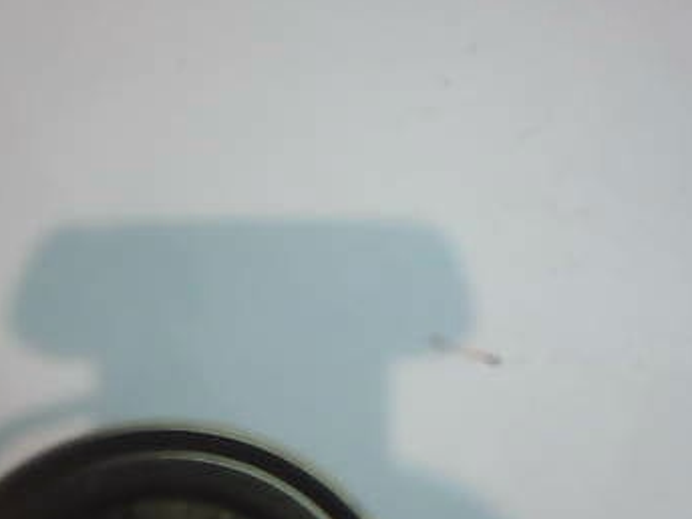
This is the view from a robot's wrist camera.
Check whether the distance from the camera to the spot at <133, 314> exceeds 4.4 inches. yes
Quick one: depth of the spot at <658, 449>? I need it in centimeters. 16.7 centimeters
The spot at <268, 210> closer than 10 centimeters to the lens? no
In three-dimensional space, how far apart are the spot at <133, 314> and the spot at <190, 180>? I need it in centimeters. 2.9 centimeters
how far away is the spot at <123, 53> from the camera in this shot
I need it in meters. 0.185 meters
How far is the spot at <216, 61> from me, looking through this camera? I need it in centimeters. 18.5 centimeters
